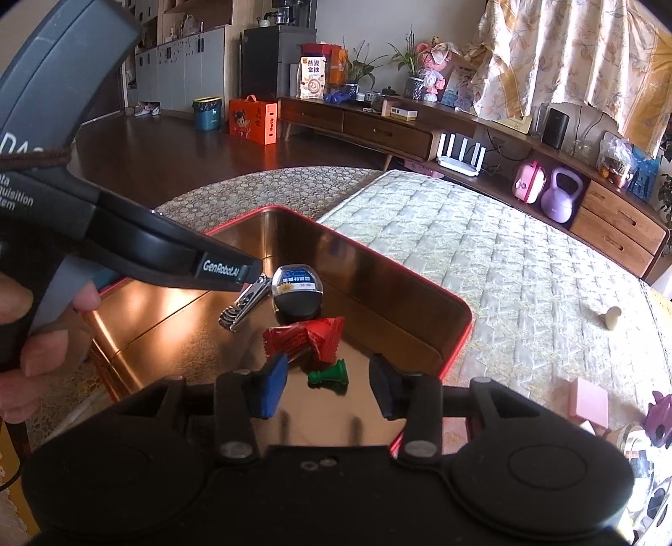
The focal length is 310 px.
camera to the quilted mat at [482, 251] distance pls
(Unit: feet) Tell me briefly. Maybe 1.1 feet.
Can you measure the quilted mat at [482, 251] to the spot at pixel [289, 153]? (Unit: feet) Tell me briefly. Estimated: 6.0 feet.
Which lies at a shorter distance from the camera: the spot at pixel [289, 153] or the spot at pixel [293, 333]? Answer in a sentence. The spot at pixel [293, 333] is closer to the camera.
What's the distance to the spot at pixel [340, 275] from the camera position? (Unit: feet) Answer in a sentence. Its depth is about 0.8 feet.
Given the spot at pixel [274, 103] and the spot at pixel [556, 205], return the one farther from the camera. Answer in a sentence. The farther one is the spot at pixel [274, 103].
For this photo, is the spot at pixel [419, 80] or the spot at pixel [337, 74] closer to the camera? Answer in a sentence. That's the spot at pixel [419, 80].
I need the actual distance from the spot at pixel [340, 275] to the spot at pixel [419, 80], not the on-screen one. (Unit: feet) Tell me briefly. About 5.7 feet.
